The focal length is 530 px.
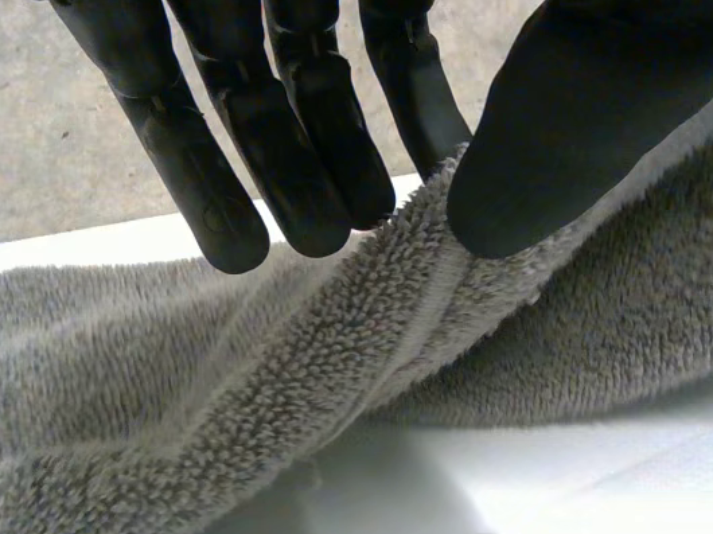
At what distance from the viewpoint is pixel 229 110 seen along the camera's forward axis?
0.126 meters

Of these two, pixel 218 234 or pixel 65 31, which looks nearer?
pixel 218 234

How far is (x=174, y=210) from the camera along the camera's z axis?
0.608 m

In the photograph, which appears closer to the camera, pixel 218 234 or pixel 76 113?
pixel 218 234

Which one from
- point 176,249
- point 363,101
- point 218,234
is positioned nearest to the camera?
point 218,234

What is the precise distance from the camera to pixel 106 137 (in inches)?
22.27

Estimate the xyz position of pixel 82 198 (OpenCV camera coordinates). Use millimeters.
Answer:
(-293, -74, 573)

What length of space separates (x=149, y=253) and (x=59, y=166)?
209 millimetres

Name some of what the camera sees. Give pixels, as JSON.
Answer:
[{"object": "towel", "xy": [350, 374]}]

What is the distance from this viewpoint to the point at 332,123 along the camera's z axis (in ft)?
0.449

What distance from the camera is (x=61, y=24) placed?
1.723 feet

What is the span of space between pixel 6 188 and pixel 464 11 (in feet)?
1.870

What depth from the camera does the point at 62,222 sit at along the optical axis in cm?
57.3

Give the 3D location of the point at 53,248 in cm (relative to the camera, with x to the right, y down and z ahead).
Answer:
(-28.3, -1.8, 50.1)

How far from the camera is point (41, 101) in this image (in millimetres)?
536

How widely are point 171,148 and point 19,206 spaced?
21.03 inches

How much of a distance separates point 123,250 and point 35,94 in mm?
212

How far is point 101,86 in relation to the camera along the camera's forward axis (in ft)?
1.809
